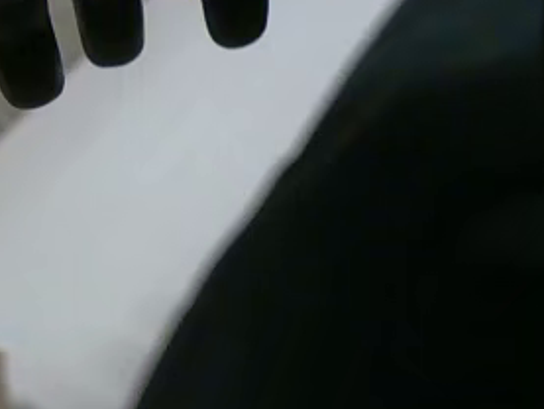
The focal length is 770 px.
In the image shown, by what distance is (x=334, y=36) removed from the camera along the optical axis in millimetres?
381

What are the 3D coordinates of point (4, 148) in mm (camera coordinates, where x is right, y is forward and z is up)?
(-202, 584, 42)

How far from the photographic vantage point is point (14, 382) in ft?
0.97

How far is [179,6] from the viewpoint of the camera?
596 mm

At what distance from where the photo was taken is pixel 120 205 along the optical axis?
1.217ft

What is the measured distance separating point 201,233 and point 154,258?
23 millimetres

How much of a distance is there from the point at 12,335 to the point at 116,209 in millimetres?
78

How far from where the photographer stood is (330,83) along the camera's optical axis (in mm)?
345

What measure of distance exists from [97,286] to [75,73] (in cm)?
34.4

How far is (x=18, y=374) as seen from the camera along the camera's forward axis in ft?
0.99

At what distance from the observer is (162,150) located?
394mm

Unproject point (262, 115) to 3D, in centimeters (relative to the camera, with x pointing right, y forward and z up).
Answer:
(-0.5, 35.9, 4.0)

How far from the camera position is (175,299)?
0.28 m

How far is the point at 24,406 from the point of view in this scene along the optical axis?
0.28 metres

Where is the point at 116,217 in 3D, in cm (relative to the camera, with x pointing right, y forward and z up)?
(-7.3, 36.4, -0.6)
